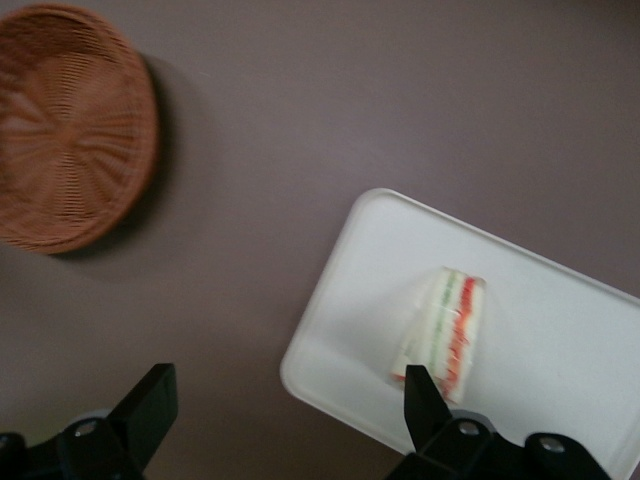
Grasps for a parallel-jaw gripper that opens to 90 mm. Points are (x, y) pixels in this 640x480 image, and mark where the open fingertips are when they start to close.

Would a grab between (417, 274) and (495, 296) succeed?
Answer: No

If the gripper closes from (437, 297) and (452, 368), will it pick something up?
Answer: No

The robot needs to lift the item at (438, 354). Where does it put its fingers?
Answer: [[410, 321], [481, 345]]

